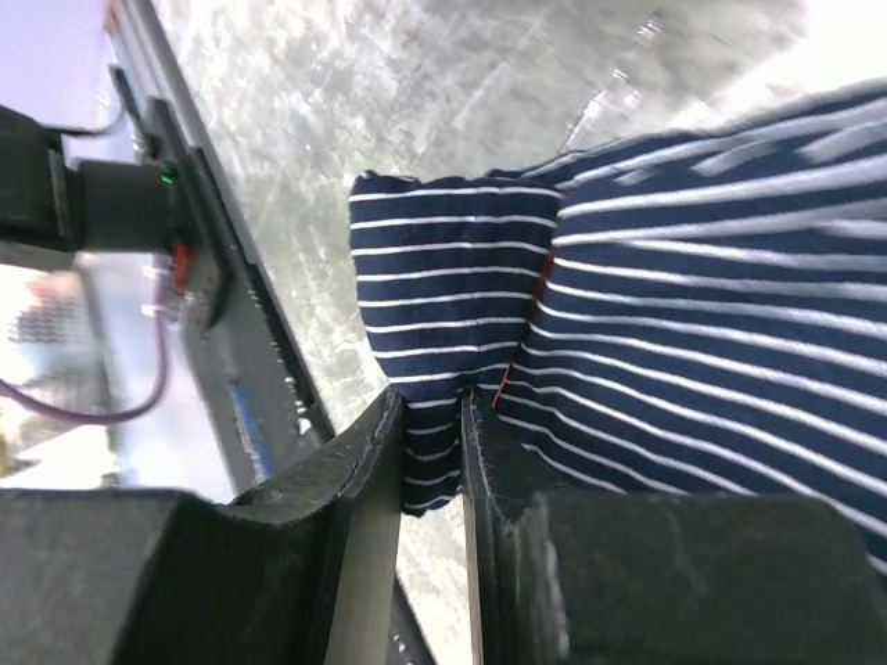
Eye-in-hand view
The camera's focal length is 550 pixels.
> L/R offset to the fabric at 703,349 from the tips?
Should be 5.9 cm to the right.
